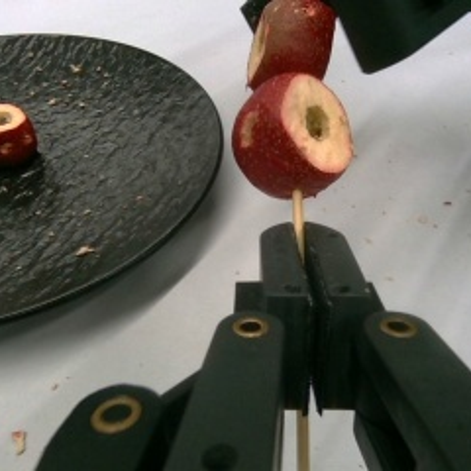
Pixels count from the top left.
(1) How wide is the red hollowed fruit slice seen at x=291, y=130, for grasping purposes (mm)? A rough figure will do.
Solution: 26 mm
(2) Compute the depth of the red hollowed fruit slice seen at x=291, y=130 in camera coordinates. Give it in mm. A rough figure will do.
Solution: 83 mm
